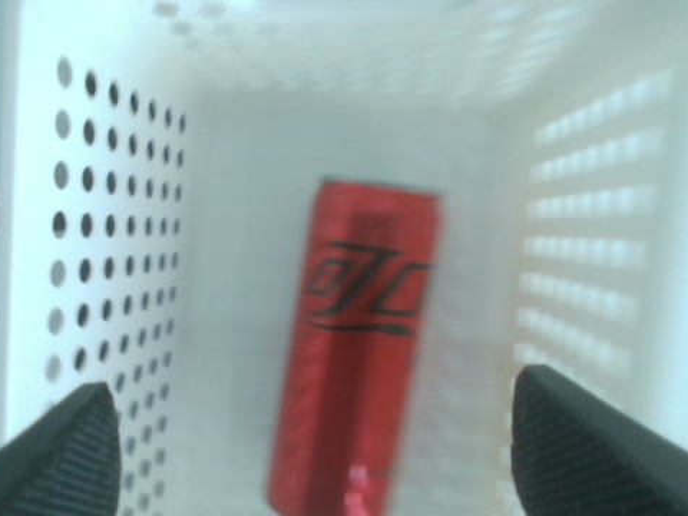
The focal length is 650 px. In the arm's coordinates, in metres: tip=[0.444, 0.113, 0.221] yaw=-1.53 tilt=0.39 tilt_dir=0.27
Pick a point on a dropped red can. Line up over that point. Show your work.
Dropped red can: pixel (361, 364)
Spot straight below the gripper: (343, 353)
Offset right in the picture ≈ 0.006 m
Offset up in the picture ≈ -0.003 m
Picture right, in the arm's axes = (cos(yaw), sin(yaw)) = (cos(-1.53), sin(-1.53)) = (0.041, -0.999)
Picture up, in the arm's axes = (-sin(yaw), cos(yaw)) = (0.999, 0.041)
Move = offset right × picture right + offset up × picture up = 0.006 × (0.041, -0.999) + (-0.003) × (0.999, 0.041) = (-0.003, -0.006) m
Target = tip + move = (0.444, 0.113) + (-0.003, -0.006) = (0.441, 0.107) m
Distance to move = √((-0.003)² + (-0.006)²) = 0.007 m
Already lined up (within 0.02 m)? 0.007 < 0.02, so yes
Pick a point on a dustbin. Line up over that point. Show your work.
Dustbin: pixel (88, 288)
Spot straight below the gripper: (343, 353)
Offset right in the picture ≈ -0.079 m
Offset up in the picture ≈ 0.025 m
Picture right, in the arm's axes = (cos(yaw), sin(yaw)) = (cos(-1.53), sin(-1.53)) = (0.041, -0.999)
Picture up, in the arm's axes = (-sin(yaw), cos(yaw)) = (0.999, 0.041)
Move = offset right × picture right + offset up × picture up = -0.079 × (0.041, -0.999) + 0.025 × (0.999, 0.041) = (0.022, 0.080) m
Target = tip + move = (0.444, 0.113) + (0.022, 0.080) = (0.466, 0.193) m
Distance to move = √(0.022² + 0.080²) = 0.083 m
Already lined up (within 0.02 m)? 0.083 ≥ 0.02, so no
